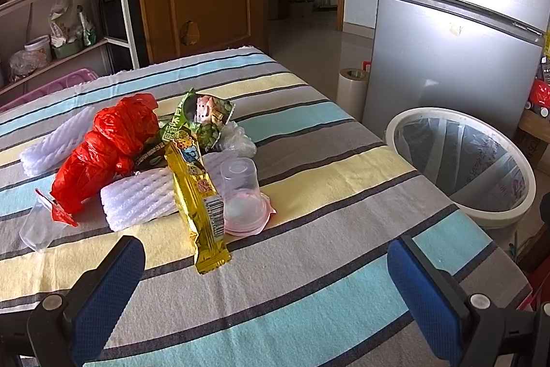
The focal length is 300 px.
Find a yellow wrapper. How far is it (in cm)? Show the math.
Position in the image: (196, 199)
Endpoints: (177, 206), (217, 194)
Size in pixels = √((217 − 177)² + (206 − 194)²) = 42 px
Real size ≈ 2.8 cm
Distance from the camera = focal length × real size ÷ size in pixels = 300 × 2.8 ÷ 42 = 20.0 cm
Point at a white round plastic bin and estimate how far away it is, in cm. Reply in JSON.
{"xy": [471, 161], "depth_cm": 43.3}
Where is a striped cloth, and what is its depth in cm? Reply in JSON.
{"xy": [296, 341], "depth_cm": 14.4}
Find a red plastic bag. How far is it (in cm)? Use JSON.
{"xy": [118, 135], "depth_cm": 22.3}
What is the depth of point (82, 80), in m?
0.96
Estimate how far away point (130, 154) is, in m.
0.24
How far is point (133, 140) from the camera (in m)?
0.23
